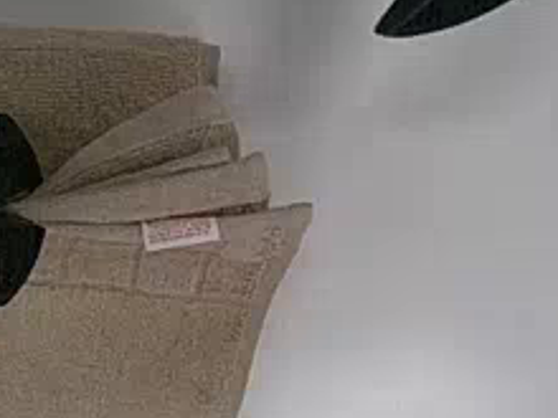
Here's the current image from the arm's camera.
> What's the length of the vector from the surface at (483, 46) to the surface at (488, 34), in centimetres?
0.7 centimeters
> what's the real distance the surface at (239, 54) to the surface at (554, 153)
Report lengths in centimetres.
21.0 centimeters
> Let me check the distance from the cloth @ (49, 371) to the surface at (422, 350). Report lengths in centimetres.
22.9 centimeters
